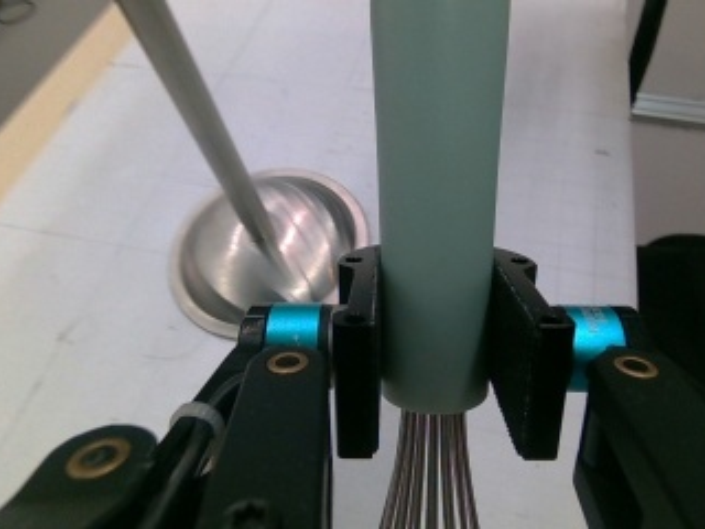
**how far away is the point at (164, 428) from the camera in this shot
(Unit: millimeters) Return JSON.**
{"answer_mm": 301}

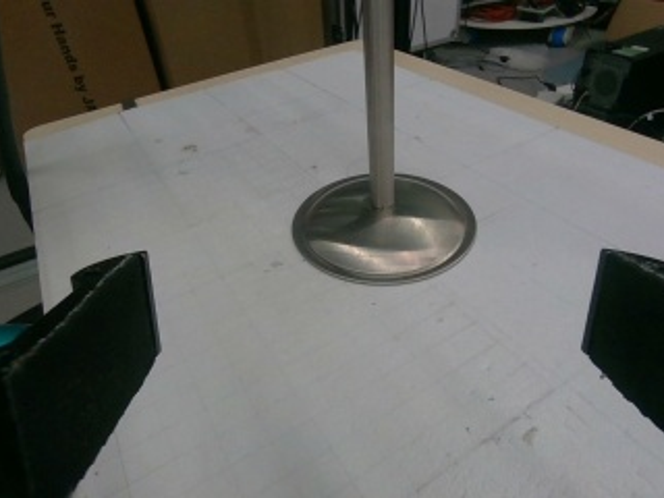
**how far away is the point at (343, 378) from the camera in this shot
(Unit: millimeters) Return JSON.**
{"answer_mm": 261}

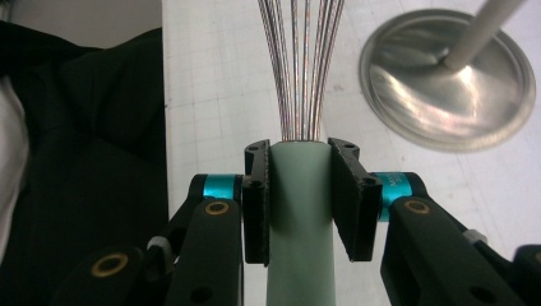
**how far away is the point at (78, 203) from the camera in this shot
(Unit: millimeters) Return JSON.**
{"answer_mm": 330}

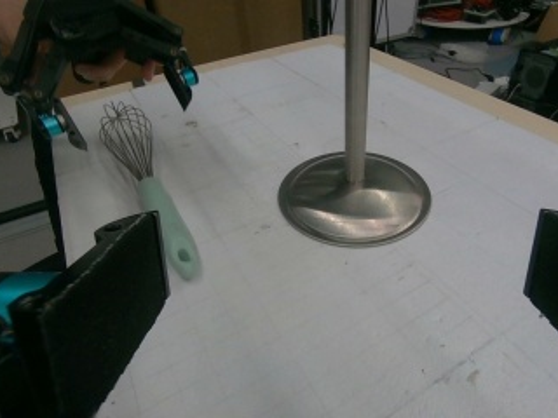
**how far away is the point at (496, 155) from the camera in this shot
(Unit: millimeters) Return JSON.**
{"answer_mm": 398}

